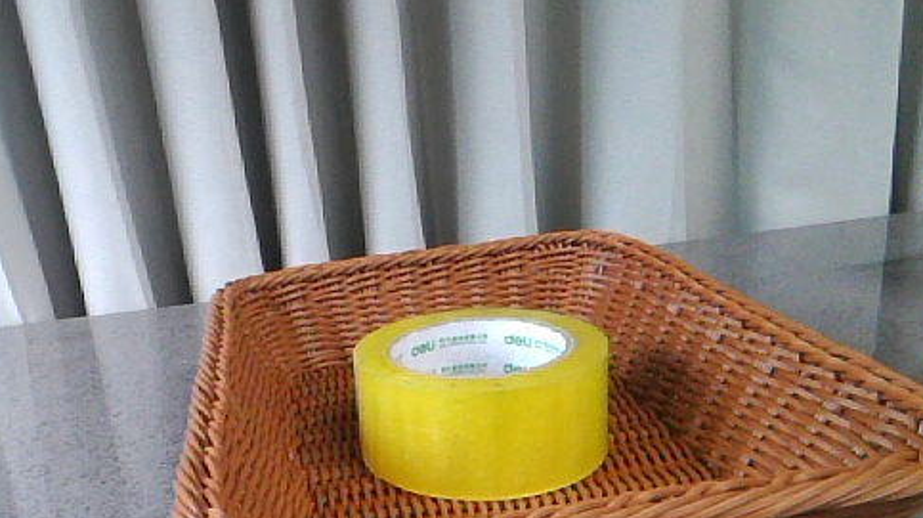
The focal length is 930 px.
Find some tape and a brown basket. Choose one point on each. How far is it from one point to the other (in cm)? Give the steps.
Tape: pixel (482, 400), depth ≈ 35.7 cm
Brown basket: pixel (774, 452), depth ≈ 35.2 cm
Difference across the image ≈ 11.0 cm
Depth difference = 35.7 - 35.2 = 0.5 cm
Distance = √(difference across the image² + depth difference²) = √(11.0² + 0.5²) = 11.0 cm
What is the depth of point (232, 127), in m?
0.702
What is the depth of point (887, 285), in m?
0.605
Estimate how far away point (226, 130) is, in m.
0.701
